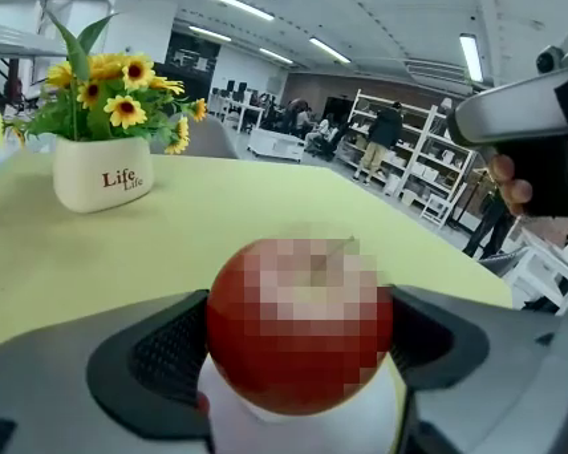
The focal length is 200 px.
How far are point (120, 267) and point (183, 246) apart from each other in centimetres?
6.1

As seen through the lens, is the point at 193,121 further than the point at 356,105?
No

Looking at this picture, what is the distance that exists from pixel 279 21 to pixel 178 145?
506.3cm

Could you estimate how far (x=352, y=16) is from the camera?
208.8cm

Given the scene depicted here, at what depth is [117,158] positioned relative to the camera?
6.53 inches

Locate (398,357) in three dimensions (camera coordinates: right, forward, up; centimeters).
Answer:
(5.9, 9.1, -7.2)

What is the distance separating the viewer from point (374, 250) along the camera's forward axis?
0.280 metres

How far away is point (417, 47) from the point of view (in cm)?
224.6

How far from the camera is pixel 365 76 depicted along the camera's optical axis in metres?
3.984

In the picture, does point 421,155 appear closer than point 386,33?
No

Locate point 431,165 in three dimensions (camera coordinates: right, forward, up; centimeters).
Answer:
(294.8, 326.3, 113.4)

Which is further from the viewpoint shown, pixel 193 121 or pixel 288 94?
pixel 288 94

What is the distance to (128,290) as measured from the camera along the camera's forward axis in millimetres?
131

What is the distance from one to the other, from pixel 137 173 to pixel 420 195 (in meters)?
4.365

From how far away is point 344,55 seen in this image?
3691 mm

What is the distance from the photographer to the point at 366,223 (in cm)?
35.3

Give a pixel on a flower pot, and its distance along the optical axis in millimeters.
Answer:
(106, 178), 164 millimeters

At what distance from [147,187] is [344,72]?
607.1 centimetres
